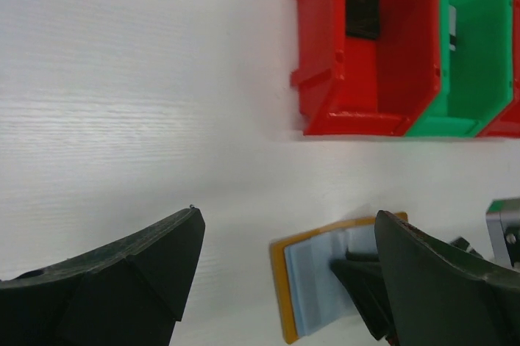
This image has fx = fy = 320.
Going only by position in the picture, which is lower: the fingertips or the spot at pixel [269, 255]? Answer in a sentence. In the picture, the spot at pixel [269, 255] appears lower than the fingertips.
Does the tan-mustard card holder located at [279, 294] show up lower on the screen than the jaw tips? Yes.
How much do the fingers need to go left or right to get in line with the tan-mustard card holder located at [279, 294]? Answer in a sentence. The lateral offset of the tan-mustard card holder located at [279, 294] from the gripper fingertips is 1.3 cm to the left.
